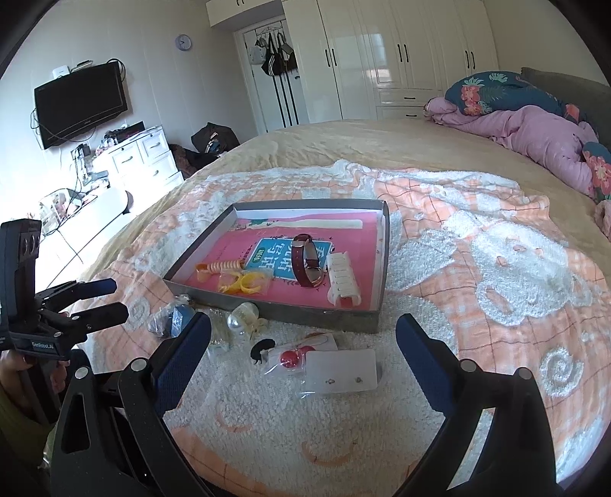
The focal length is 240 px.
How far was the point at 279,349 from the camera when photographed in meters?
0.23

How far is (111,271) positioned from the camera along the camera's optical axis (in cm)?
41.6

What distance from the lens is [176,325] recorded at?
9.64 inches

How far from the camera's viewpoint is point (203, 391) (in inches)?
7.78

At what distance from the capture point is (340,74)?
2.02 metres

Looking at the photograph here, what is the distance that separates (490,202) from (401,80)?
240.7 centimetres

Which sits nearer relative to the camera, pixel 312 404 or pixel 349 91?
pixel 312 404

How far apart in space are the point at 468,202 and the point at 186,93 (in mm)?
2597

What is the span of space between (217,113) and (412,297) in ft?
9.66

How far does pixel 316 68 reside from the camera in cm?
202.6

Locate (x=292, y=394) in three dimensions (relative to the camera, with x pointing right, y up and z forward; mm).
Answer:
(-10, -130, 186)

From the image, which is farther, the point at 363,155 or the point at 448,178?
the point at 363,155

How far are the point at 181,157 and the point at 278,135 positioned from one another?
85.1cm

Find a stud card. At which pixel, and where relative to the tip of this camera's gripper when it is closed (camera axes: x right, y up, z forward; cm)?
[344,371], offset (3.5, -6.9, 5.7)

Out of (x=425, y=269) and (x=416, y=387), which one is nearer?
(x=416, y=387)

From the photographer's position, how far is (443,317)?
8.23 inches

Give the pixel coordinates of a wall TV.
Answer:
[80, 103]

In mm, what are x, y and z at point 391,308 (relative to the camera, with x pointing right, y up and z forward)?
(99, -65, 247)

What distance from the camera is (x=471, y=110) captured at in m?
0.83
